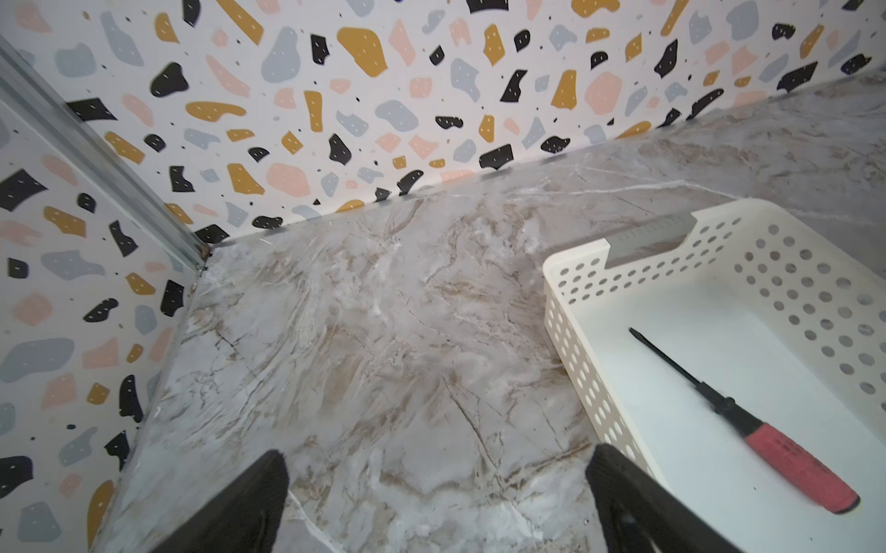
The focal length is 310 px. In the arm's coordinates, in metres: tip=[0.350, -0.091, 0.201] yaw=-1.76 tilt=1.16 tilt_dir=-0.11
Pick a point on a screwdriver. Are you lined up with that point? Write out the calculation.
Screwdriver: at (804, 471)
Spot straight below the gripper: (475, 527)
Error right in the picture: about 0.228 m
Error up in the picture: about 0.023 m
Picture right, in the arm's axes = (cos(yaw), sin(yaw)) = (cos(-1.76), sin(-1.76)) = (-0.188, -0.982)
Picture up, in the arm's axes = (-sin(yaw), cos(yaw)) = (0.982, -0.188)
Move = error right * picture right + error up * picture up = 0.228 * (-0.188, -0.982) + 0.023 * (0.982, -0.188) = (-0.020, -0.228) m
New position = tip + move = (0.350, -0.091) + (-0.020, -0.228) = (0.330, -0.319) m
Distance to move = sqrt((-0.020)^2 + (-0.228)^2) = 0.229 m
Lined up (within 0.02 m)? 0.229 >= 0.02, so no
